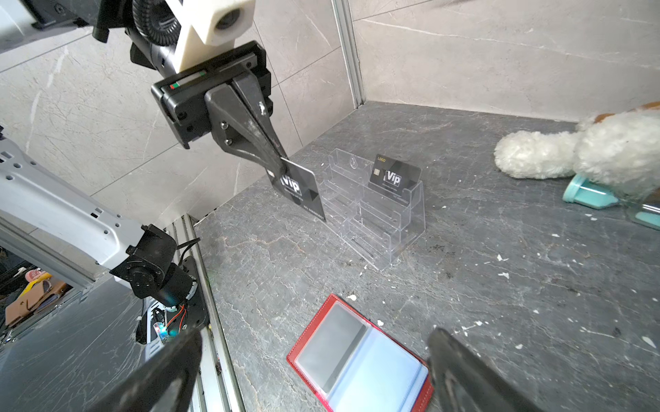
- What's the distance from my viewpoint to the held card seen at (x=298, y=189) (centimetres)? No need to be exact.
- Roughly 21 cm
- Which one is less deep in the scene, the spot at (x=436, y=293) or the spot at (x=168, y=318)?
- The spot at (x=436, y=293)
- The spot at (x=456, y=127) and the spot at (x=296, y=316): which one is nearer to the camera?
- The spot at (x=296, y=316)
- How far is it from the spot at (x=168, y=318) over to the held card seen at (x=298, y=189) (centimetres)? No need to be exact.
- Roughly 39 cm
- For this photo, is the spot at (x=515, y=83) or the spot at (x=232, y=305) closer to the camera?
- The spot at (x=232, y=305)
